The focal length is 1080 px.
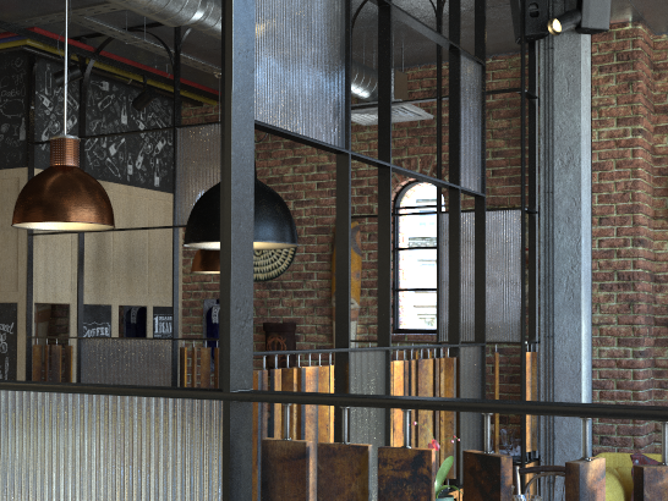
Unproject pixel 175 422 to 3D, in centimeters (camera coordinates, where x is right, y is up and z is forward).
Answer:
(-19, -21, 127)

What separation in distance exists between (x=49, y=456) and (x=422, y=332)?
6.31 metres

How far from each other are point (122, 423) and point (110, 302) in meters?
6.42

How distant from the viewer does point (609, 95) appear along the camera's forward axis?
6689 millimetres

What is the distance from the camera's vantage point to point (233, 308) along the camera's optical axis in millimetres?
1235

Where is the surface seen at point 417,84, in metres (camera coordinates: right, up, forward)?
(0.57, 1.15, 7.63)

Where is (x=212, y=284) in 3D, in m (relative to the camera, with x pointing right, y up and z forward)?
(-0.94, -0.26, 8.28)

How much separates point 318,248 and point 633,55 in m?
2.53

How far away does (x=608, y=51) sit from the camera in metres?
6.71

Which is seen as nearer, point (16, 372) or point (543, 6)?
point (543, 6)

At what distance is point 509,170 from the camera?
730 cm

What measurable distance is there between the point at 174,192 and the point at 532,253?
6.93ft

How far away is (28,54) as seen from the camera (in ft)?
22.8

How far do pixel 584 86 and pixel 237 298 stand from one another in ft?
15.4

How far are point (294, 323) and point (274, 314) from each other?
0.77 feet

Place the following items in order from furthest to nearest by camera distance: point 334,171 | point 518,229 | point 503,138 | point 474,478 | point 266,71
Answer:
point 334,171 > point 503,138 > point 518,229 > point 266,71 > point 474,478

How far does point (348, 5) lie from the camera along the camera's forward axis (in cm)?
369

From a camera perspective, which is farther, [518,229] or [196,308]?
[196,308]

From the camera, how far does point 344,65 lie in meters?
3.67

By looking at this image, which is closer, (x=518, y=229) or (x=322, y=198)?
(x=518, y=229)

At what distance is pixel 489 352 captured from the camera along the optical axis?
7282 millimetres

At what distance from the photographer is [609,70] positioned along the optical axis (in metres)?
6.69

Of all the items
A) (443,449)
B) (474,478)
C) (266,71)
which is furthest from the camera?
(443,449)
